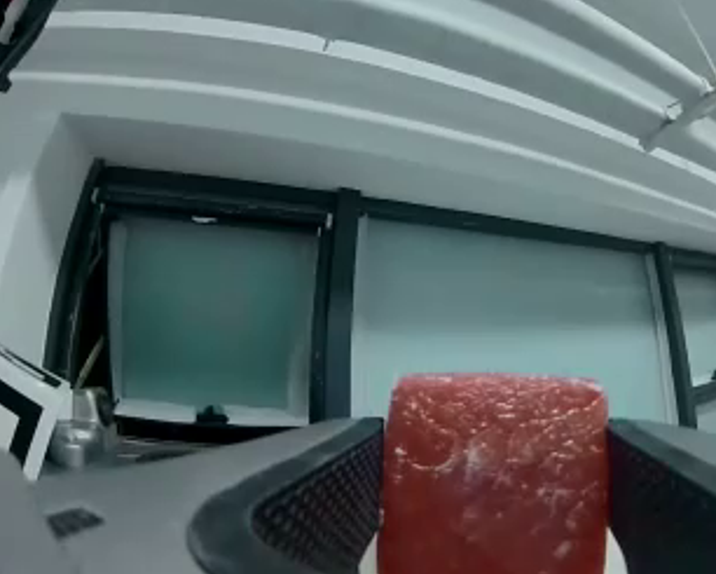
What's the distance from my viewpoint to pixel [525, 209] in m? 1.27 meters
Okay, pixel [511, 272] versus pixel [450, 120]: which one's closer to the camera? pixel [450, 120]
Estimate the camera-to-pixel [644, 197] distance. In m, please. 1.20 meters
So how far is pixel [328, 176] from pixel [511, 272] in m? 0.82 meters
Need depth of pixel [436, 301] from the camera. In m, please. 1.30 meters
